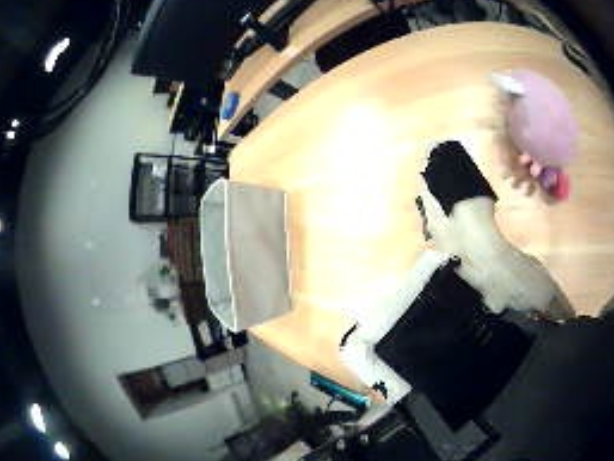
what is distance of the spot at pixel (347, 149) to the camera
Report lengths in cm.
About 33.0 cm.
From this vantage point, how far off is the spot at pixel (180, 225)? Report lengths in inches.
About 77.0 in.
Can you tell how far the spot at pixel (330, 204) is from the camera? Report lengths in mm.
About 360 mm.
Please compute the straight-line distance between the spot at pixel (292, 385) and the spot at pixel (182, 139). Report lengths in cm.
About 379.7 cm.
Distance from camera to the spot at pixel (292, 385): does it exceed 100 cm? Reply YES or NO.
YES.
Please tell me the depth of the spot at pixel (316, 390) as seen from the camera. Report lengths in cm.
About 140.2 cm.
